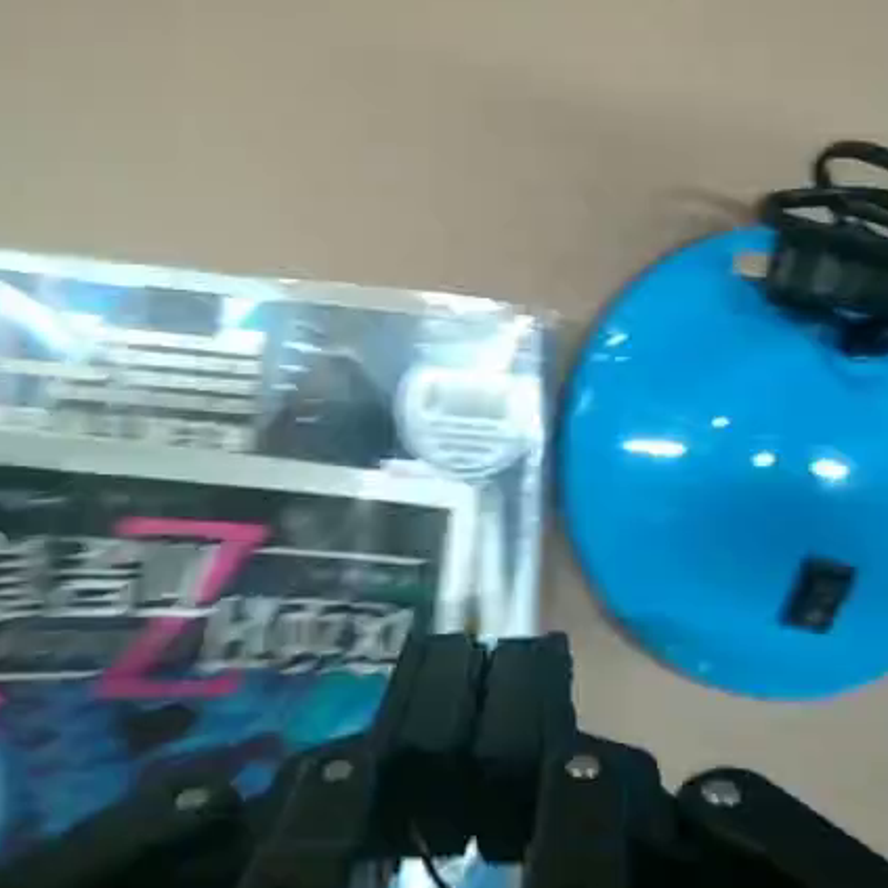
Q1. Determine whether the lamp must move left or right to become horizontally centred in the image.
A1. left

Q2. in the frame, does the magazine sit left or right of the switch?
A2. left

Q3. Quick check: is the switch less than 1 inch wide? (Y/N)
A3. Y

